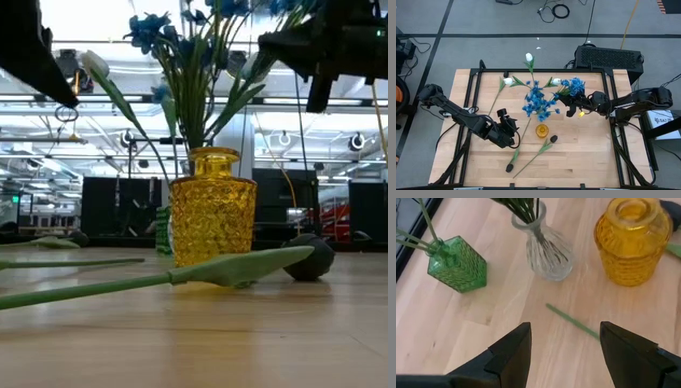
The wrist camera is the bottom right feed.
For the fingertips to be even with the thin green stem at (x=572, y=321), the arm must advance 5.4 inches.
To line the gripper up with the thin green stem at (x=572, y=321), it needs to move 0.9 inches right.
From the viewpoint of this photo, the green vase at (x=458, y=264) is 11.1 inches away.
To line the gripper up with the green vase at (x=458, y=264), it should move 5.2 inches left and 0.1 inches up.
